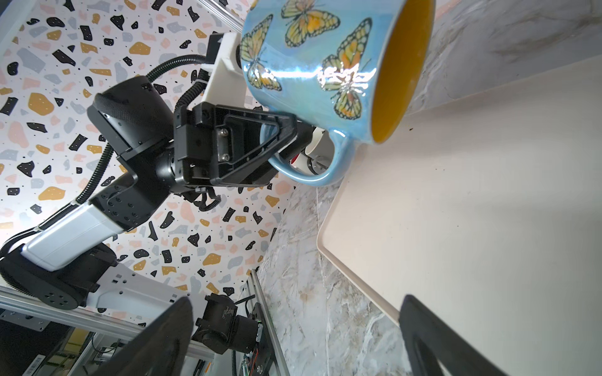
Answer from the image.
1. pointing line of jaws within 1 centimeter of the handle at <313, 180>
no
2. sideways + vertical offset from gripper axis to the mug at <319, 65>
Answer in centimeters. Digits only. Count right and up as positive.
[1.2, 9.2]
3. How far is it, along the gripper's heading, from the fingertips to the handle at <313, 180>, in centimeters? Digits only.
7.8
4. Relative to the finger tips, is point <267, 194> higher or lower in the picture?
higher
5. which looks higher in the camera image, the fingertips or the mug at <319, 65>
the mug at <319, 65>
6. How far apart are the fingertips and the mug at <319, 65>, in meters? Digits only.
0.118
